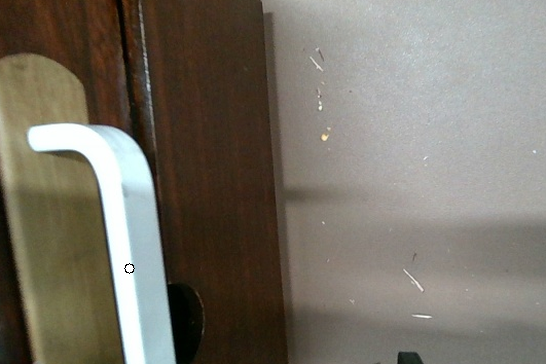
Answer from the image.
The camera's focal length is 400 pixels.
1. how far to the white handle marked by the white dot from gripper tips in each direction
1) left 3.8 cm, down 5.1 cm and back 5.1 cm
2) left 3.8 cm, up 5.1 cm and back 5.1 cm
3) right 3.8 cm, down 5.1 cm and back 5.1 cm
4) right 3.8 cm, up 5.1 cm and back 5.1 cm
2
